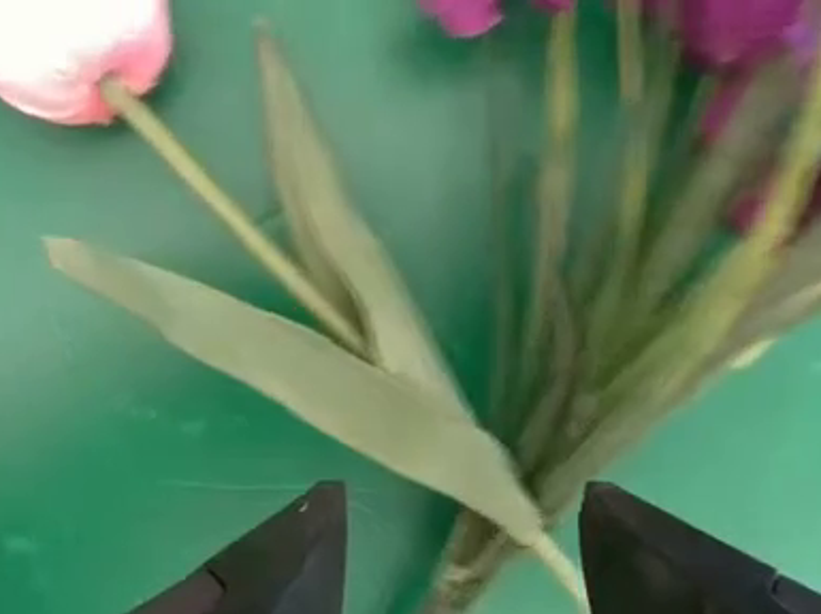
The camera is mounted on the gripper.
Q: In image coordinates where x increases rightward, what sign, positive or negative, does the horizontal displacement from the green stems at (x=485, y=548) to the pale pink tulip at (x=56, y=50) have?
A: negative
Q: To touch the green stems at (x=485, y=548) and then the pale pink tulip at (x=56, y=50), should the gripper travel to the right or left?
A: left
